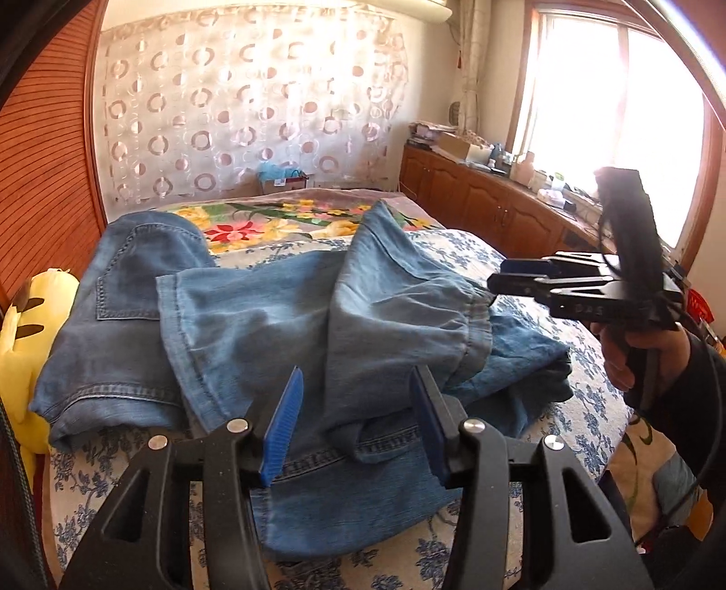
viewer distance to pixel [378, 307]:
21.5 centimetres
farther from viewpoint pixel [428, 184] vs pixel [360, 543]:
pixel [428, 184]
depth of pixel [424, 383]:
9.6 centimetres
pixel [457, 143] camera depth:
153.3 centimetres
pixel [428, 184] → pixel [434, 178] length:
8.0 centimetres
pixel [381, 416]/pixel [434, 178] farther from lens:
pixel [434, 178]
